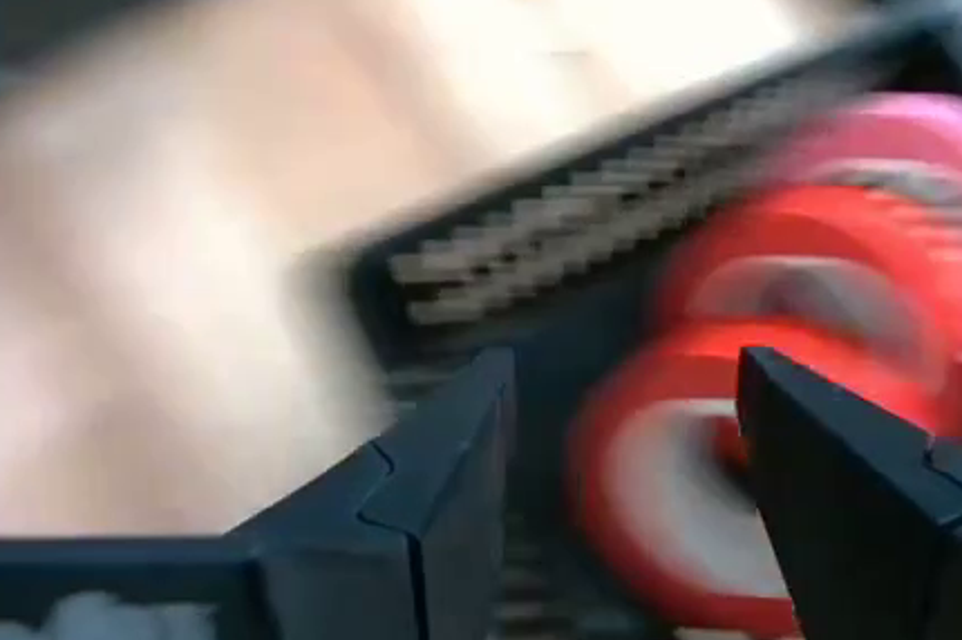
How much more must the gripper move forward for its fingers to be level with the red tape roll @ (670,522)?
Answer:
0.025 m.
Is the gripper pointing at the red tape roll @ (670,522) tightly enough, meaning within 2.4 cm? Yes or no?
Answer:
No.
